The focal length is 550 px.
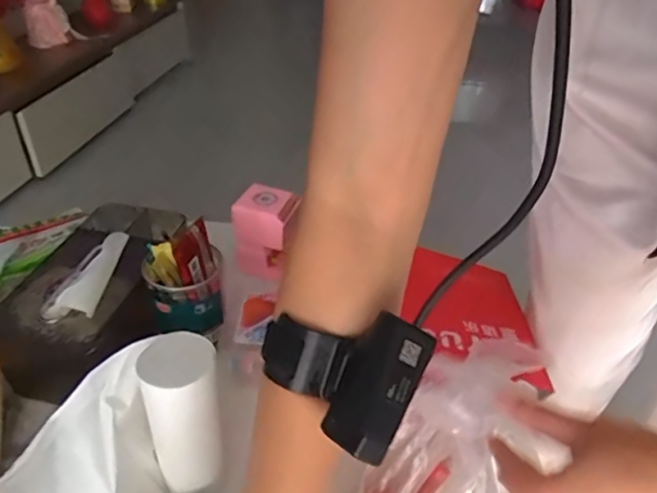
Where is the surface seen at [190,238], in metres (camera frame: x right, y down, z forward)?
(-0.141, -0.008, 0.563)

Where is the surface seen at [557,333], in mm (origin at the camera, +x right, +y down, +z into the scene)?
(217, 83, 520)

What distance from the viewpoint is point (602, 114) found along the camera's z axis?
0.450 metres

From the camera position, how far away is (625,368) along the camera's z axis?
0.545 meters

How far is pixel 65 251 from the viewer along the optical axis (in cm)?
62.0

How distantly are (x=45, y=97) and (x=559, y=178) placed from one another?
1.641 m

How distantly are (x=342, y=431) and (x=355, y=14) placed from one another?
0.198 metres

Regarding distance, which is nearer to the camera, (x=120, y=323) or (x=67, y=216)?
(x=120, y=323)

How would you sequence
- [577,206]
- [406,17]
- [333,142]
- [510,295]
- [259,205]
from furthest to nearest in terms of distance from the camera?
[259,205]
[510,295]
[577,206]
[333,142]
[406,17]

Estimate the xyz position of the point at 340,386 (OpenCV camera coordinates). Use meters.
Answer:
(0.006, 0.073, 0.286)

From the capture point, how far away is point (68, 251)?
621 millimetres

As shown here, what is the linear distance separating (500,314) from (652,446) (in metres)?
0.378

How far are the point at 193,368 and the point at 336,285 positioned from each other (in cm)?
17.1

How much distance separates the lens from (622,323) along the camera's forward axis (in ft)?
1.693

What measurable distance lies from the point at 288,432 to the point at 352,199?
0.131m

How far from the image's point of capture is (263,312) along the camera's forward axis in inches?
24.07

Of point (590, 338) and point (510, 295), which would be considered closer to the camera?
point (590, 338)

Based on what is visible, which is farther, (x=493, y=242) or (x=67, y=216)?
(x=67, y=216)

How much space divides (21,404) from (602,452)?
1.775 ft

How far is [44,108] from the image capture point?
5.447 feet

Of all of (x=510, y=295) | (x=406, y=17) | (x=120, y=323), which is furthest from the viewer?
(x=510, y=295)

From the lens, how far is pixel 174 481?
18.67 inches

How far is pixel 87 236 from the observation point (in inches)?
25.47
